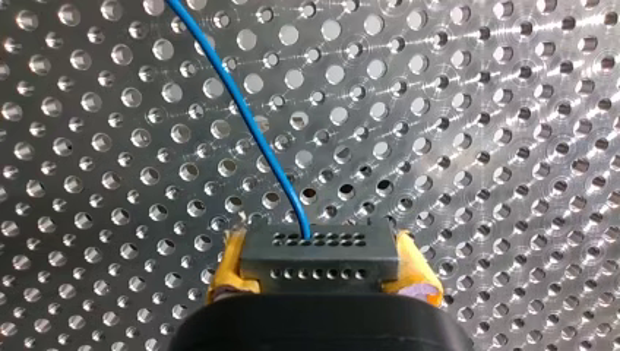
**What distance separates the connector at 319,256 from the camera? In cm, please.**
about 11.5 cm

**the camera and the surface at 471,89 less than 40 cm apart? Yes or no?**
yes

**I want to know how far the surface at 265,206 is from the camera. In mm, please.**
about 233 mm

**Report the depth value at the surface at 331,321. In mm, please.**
about 77 mm

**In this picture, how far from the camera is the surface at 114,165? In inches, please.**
about 8.9 in

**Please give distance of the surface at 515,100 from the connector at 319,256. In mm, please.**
about 155 mm

